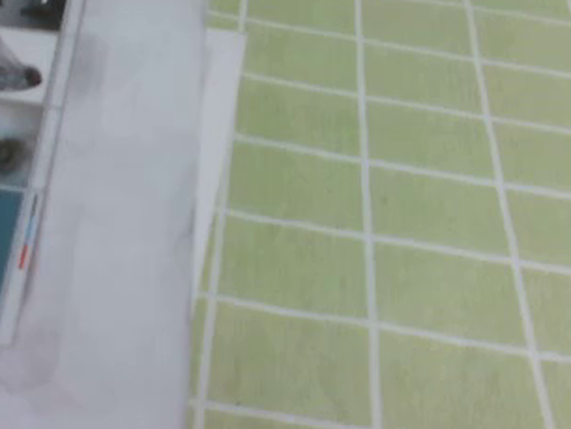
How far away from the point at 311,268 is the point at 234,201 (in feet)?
0.099

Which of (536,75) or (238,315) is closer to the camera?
(238,315)

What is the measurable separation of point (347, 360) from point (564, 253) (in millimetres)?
81

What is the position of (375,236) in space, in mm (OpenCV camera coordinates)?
(24, 6, 313)

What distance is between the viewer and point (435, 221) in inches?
12.71

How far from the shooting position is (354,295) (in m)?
0.295

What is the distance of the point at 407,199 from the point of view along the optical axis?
0.327 m

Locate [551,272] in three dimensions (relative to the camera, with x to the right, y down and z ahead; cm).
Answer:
(7.2, 1.6, 31.7)

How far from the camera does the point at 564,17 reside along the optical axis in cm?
41.8

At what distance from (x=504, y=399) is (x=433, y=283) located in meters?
0.038

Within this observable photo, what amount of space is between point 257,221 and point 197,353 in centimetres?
5.1

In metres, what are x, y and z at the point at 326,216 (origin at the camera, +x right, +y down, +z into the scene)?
(0.011, 0.001, 0.314)

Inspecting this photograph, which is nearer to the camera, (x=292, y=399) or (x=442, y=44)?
(x=292, y=399)

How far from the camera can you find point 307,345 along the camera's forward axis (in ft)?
0.913

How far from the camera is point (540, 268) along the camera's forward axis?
1.042ft

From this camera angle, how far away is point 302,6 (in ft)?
1.277

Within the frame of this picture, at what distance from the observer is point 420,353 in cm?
28.5

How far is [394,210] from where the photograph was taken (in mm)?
322

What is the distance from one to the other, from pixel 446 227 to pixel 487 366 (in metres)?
0.049

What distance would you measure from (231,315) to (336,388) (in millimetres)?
31

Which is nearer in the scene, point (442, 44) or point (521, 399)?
point (521, 399)
